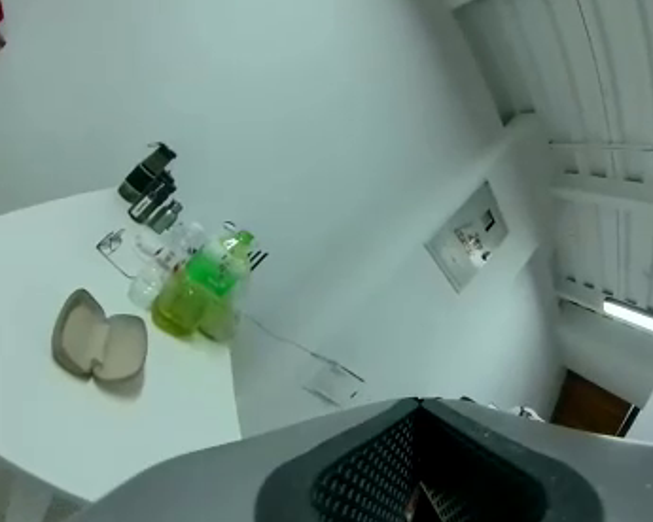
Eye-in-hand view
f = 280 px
(1) What's the distance from my viewpoint to the spot at pixel x=161, y=144? Reply in plain English.
Solution: The camera is 1.04m from the spot at pixel x=161, y=144.
(2) From where this photo was taken, how far away is the spot at pixel x=265, y=63? Reply in plain English.
Solution: Looks like 1.18m.
(3) Estimate the true distance between the spot at pixel x=222, y=424 and the spot at pixel x=265, y=63. Reply in plain English.
Solution: The distance is about 1.36m.
(4) Estimate the distance from the camera to the spot at pixel x=402, y=127. Reply in plain English.
Solution: The depth is 1.46m.
(5) For this image, determine the depth of the spot at pixel x=216, y=137. Reply in plain English.
Solution: 1.23m.
(6) i need the depth for the spot at pixel x=534, y=127
Reply in plain English.
Solution: Its depth is about 1.53m.
